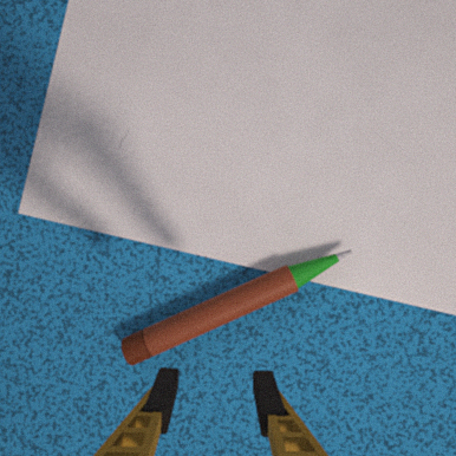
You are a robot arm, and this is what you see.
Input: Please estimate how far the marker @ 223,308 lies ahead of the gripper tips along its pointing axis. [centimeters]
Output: 6.5 centimeters along the approach axis.
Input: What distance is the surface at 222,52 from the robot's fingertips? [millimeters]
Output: 176 millimeters.
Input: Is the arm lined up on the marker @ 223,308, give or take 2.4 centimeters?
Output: Yes.
